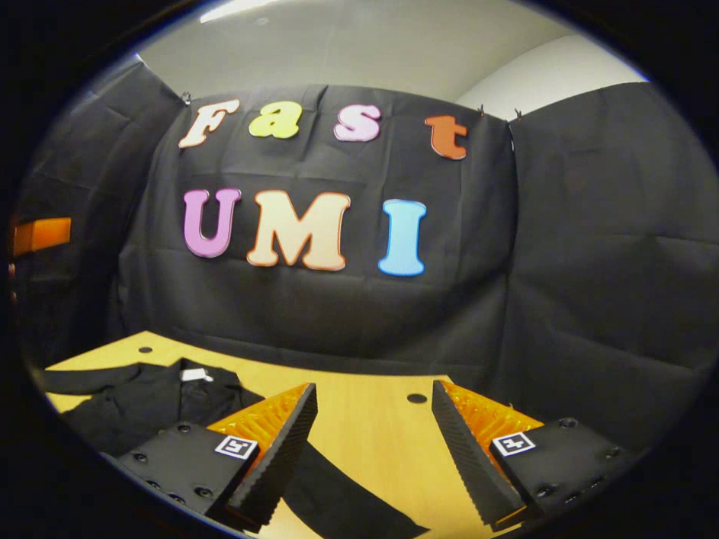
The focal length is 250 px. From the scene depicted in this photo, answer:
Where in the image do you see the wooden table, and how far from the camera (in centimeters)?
(374,428), 41.2 centimeters

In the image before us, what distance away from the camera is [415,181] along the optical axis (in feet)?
2.94

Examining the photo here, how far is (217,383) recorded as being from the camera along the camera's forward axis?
0.50m

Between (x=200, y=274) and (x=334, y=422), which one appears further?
(x=200, y=274)

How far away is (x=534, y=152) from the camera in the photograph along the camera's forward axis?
0.81 meters

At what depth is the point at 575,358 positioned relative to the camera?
19.81 inches

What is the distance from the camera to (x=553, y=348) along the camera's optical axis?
604 mm

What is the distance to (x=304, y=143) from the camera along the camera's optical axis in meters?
0.89

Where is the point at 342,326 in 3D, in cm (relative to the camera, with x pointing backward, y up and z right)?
(-87.9, -23.0, -6.1)

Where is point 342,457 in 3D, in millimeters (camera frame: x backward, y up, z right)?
(-315, -362, -34)

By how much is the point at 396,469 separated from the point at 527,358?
2.267 feet

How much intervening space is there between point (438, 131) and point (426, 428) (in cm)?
119.7

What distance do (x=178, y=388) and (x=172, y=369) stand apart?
0.350 ft

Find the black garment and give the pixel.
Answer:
(146,402)

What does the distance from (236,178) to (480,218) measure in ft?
3.22

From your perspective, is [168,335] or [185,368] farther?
[168,335]

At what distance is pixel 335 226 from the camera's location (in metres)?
0.88

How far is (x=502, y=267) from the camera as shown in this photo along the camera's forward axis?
89.9 cm
